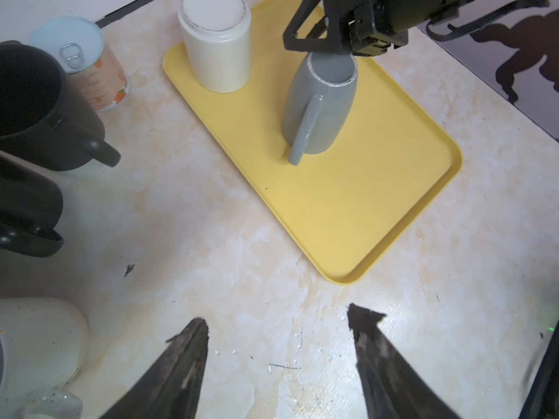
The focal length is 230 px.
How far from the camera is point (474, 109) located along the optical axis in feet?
1.223

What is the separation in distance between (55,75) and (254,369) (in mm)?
326

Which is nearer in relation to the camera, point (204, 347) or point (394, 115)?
point (204, 347)

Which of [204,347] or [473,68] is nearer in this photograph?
[204,347]

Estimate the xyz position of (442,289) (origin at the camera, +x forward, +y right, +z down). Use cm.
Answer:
(29.4, 20.0, 9.2)

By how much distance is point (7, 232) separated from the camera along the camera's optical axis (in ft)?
0.612

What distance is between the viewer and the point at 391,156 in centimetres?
32.9

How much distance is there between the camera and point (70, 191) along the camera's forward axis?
0.270 metres

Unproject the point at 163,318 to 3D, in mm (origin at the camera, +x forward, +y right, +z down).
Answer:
(251, -122, 106)

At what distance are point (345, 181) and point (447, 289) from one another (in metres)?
0.175

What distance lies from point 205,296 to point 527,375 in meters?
0.379

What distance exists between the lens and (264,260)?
277mm

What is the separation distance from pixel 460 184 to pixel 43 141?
0.480 meters

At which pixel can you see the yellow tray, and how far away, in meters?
(374,203), 0.309 meters

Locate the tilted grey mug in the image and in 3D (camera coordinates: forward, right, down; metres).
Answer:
(323, 98), at (0.235, 0.045, -0.106)

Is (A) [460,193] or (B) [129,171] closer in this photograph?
(B) [129,171]

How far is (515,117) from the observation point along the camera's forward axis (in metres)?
0.379

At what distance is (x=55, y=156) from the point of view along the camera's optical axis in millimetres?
219

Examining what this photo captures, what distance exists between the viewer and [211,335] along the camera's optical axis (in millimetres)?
252
